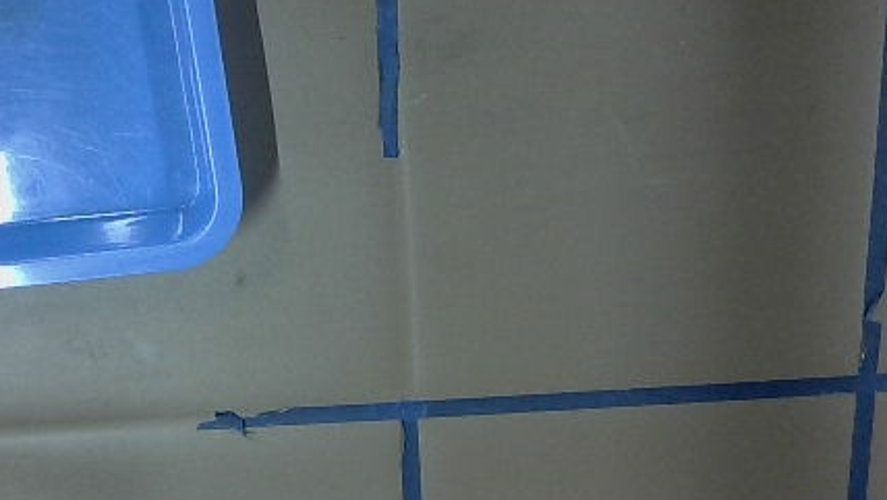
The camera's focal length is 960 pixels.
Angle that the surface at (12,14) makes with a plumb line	90°
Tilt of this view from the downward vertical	20°
